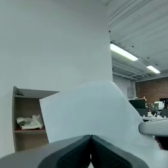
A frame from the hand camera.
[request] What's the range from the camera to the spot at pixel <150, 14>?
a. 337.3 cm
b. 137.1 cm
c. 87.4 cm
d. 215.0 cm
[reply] b
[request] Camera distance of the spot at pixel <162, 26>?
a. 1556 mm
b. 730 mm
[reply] a
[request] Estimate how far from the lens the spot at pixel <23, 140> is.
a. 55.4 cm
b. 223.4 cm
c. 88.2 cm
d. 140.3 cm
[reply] a
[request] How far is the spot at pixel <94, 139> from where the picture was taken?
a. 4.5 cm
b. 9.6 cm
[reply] b
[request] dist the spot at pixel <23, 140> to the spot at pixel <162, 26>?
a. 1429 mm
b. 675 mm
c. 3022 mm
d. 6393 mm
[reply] c
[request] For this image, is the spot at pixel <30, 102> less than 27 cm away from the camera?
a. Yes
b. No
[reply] b
